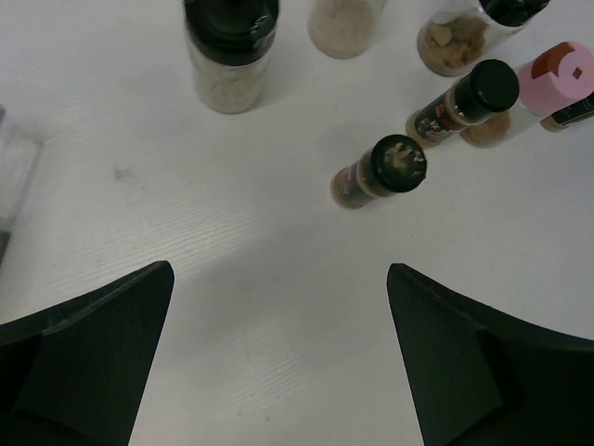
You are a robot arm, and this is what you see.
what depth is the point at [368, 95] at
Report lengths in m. approximately 0.356 m
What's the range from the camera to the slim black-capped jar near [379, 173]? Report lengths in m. approximately 0.239 m
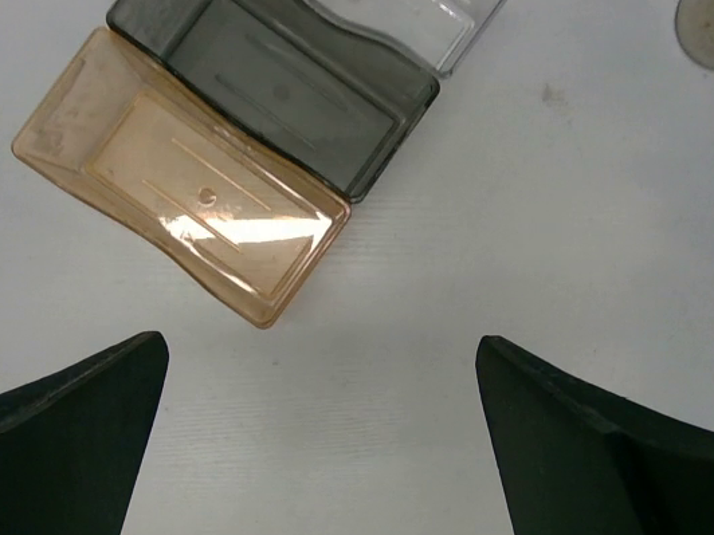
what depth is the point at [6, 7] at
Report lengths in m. approximately 0.319 m
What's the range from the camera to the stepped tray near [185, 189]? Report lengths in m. approximately 0.325 m
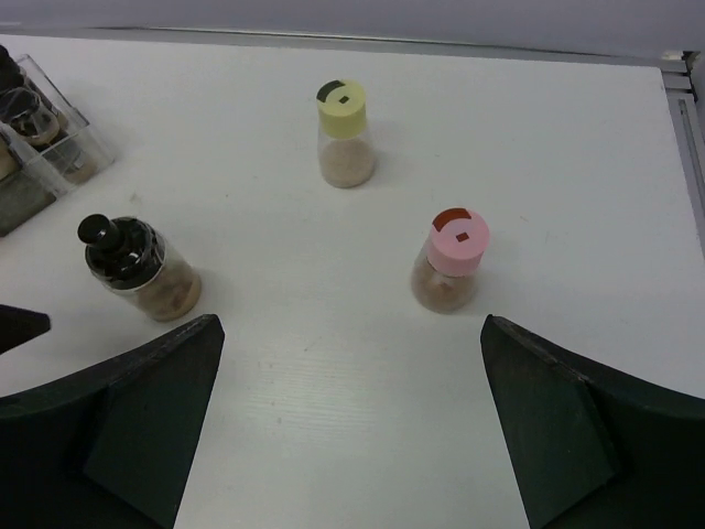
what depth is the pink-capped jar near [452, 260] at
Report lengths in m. approximately 0.334 m
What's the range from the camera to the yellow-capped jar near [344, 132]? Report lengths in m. approximately 0.412 m
